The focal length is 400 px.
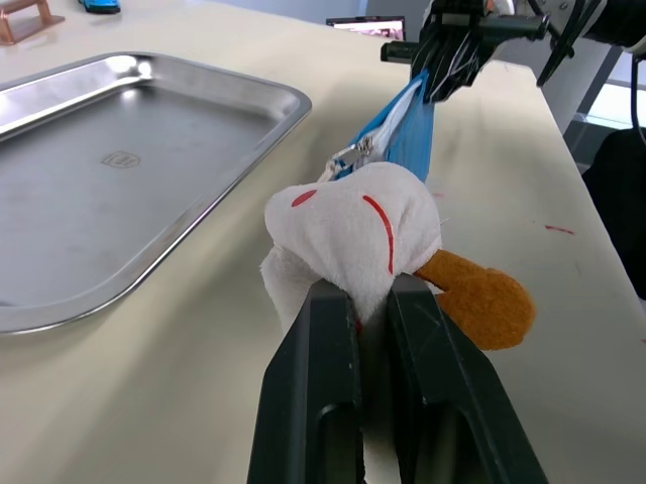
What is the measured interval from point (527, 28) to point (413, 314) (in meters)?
0.263

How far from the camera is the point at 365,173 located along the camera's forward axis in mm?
99

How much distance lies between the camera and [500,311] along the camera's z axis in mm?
90

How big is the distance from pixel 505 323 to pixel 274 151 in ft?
0.837

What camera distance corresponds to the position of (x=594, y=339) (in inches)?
7.95

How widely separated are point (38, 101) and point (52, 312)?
0.754ft

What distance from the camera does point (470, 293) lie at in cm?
9.1

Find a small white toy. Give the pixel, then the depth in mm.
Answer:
[353, 234], 83 mm

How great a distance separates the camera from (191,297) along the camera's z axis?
0.633ft

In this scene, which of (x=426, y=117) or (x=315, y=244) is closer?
(x=315, y=244)

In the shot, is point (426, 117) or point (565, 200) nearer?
point (426, 117)

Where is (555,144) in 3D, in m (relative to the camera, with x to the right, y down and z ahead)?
(0.236, -0.099, 0.401)

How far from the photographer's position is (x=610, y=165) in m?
0.815

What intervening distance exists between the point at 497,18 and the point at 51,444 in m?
0.327

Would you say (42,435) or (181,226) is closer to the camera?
(42,435)

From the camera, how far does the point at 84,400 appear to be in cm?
14.9

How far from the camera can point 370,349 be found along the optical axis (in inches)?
3.08

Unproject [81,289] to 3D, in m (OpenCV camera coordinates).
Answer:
(-0.116, 0.023, 0.189)
